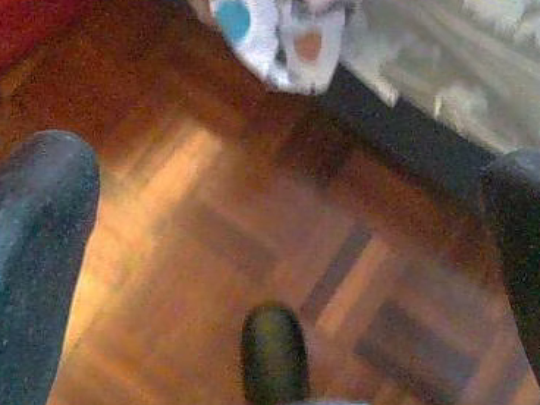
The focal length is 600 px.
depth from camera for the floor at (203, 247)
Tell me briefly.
0.698 metres, roughly.
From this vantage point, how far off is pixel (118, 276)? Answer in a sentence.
It's about 0.691 metres away.
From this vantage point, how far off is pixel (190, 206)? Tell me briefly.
0.703 metres from the camera.
